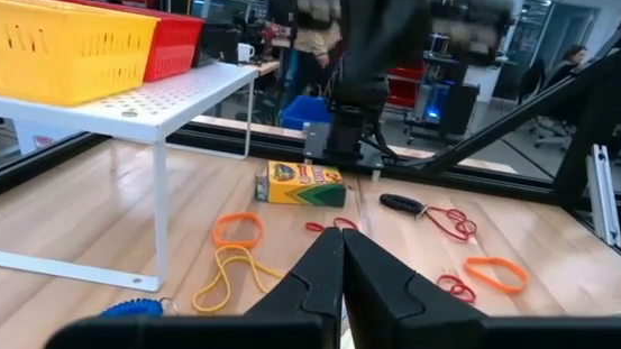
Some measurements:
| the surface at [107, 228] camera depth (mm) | 346 |
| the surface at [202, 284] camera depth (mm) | 296 |
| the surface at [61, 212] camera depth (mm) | 358 |
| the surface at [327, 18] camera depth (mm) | 335 |
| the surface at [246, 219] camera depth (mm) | 399 |
